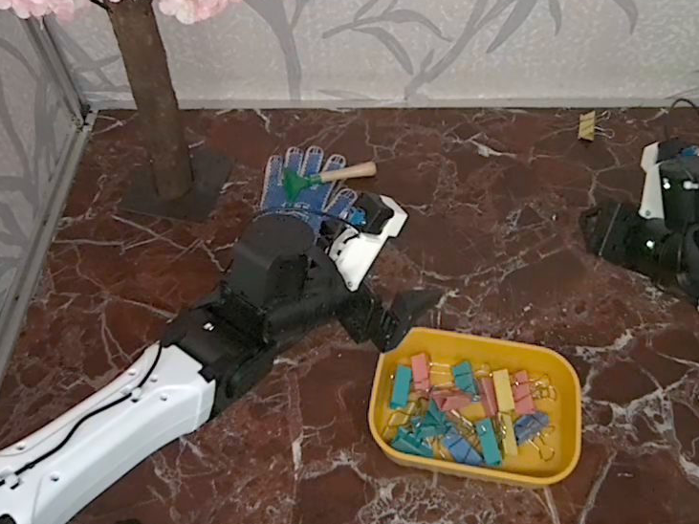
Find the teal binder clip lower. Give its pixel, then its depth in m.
(402, 384), 0.889 m
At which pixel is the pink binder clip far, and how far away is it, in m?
(523, 380), 0.884 m
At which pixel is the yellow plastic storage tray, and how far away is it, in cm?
(494, 404), 87.3 cm
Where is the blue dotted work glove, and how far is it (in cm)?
(326, 194), 111.1 cm
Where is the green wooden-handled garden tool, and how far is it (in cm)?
(295, 183), 112.0 cm
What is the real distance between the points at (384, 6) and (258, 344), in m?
0.660
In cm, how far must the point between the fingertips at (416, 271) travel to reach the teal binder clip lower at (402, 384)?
19.9
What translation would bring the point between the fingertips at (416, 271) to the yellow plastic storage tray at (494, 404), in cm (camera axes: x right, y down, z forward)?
10.2, 18.1, 10.1
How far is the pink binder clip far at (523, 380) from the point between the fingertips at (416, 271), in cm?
23.6
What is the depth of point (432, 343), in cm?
88.7
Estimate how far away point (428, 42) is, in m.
1.181
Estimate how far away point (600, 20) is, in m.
1.155
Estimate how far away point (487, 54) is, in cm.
120.4
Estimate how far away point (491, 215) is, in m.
1.090
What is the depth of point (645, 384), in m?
0.917
